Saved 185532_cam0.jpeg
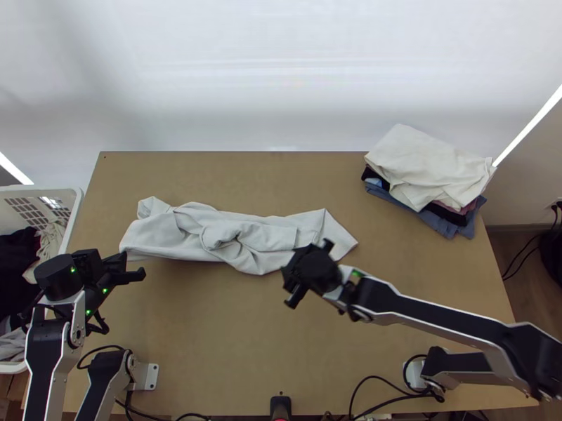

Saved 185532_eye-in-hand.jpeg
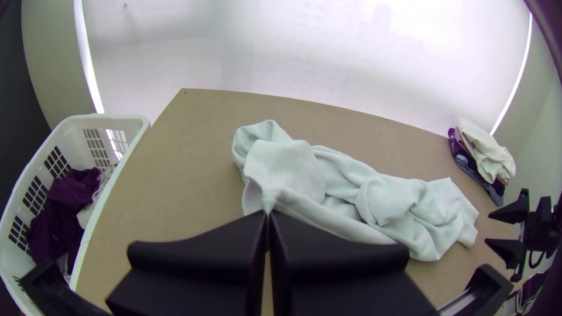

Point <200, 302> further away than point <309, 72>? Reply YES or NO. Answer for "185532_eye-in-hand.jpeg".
NO
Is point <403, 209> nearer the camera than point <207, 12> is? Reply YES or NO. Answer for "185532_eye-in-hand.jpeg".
YES
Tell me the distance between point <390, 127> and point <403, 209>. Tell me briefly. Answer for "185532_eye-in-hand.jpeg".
About 14.2 inches apart.
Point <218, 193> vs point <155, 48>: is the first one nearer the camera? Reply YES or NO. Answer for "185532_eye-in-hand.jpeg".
YES
